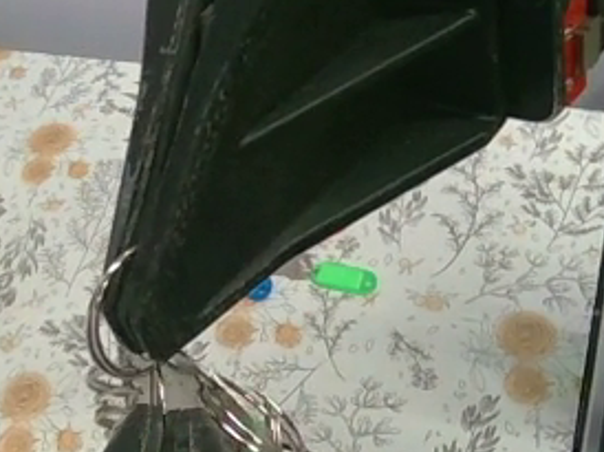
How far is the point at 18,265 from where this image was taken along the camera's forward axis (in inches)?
27.05

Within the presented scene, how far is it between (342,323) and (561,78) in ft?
1.564

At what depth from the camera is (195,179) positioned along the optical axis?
0.437ft

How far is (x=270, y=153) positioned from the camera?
0.474ft

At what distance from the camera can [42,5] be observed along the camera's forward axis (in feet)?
2.968

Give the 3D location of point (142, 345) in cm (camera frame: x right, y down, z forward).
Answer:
(-2.6, 1.9, 13.7)

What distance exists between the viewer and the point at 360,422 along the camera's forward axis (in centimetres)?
57.1

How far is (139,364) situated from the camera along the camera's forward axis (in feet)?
0.478

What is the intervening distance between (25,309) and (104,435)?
0.460 ft

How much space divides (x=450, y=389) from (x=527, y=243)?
141mm

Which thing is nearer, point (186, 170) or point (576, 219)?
point (186, 170)

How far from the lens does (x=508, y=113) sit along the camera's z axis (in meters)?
0.167

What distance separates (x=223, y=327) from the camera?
2.070 feet

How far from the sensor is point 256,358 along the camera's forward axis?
611 millimetres

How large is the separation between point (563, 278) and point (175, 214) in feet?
1.803

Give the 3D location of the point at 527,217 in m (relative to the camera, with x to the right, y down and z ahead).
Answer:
(0.169, -0.005, 0.684)

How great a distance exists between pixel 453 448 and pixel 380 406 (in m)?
0.054

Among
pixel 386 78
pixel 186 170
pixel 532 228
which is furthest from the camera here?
pixel 532 228

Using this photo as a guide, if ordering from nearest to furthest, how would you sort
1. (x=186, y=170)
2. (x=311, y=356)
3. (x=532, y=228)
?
(x=186, y=170), (x=311, y=356), (x=532, y=228)

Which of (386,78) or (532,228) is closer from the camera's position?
(386,78)

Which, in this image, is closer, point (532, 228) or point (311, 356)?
point (311, 356)

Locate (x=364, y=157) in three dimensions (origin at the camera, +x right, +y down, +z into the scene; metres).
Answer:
(0.011, -0.012, 0.163)

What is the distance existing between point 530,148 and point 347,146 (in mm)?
600
